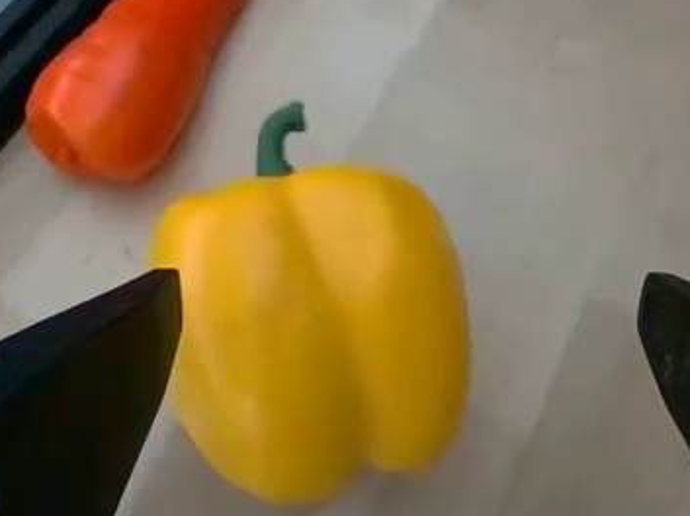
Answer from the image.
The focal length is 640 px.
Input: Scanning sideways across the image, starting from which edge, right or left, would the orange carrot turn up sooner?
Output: Left.
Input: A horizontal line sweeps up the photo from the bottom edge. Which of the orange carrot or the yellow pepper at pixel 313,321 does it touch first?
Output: The yellow pepper.
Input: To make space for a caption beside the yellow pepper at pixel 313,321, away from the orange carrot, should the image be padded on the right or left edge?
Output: Right.
